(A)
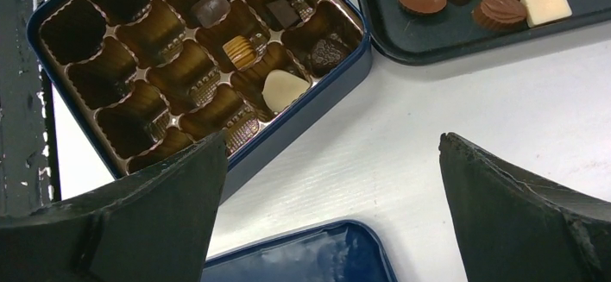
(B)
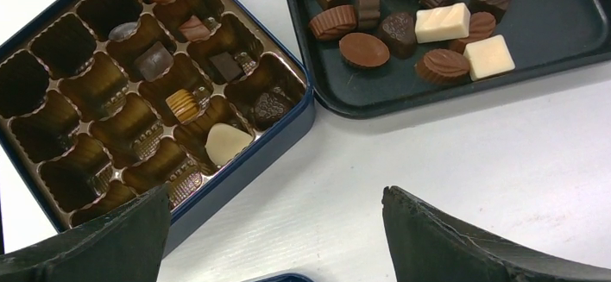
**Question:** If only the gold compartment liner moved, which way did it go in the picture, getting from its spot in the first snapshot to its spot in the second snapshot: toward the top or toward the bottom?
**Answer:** toward the bottom

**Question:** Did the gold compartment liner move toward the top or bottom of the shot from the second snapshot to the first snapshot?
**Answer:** top

